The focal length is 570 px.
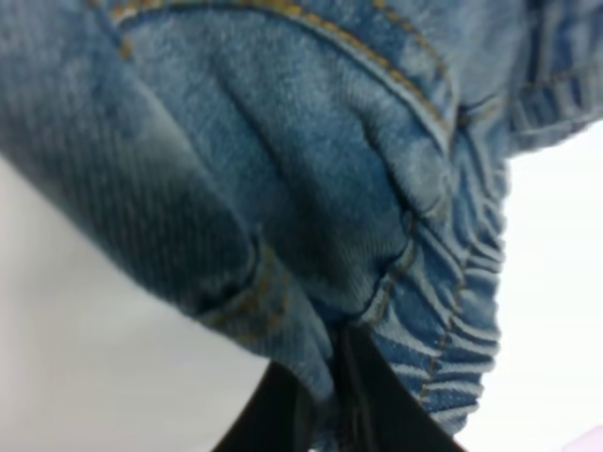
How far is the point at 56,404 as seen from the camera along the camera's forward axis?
179mm

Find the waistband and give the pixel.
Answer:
(452, 312)

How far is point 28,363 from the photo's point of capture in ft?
0.55
